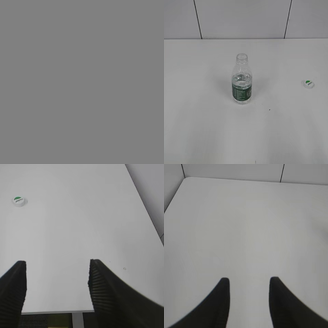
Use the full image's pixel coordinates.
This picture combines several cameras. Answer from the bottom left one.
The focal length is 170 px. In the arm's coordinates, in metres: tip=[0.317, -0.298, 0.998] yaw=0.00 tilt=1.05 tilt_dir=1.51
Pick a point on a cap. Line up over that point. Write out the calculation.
Cap: at (20, 200)
Going straight down, the gripper lands at: (43, 326)
Offset right in the picture ≈ -0.075 m
Offset up in the picture ≈ 0.304 m
Picture right, in the arm's axes = (cos(yaw), sin(yaw)) = (cos(0.00), sin(0.00)) = (1.000, 0.000)
Picture up, in the arm's axes = (-sin(yaw), cos(yaw)) = (0.000, 1.000)
Move = offset right × picture right + offset up × picture up = -0.075 × (1.000, 0.000) + 0.304 × (0.000, 1.000) = (-0.075, 0.304) m
New position = tip + move = (0.317, -0.298) + (-0.075, 0.304) = (0.242, 0.006) m
Length of the move = √((-0.075)² + 0.304²) = 0.313 m
Lined up before moving (within 0.02 m)? 0.313 ≥ 0.02, so no
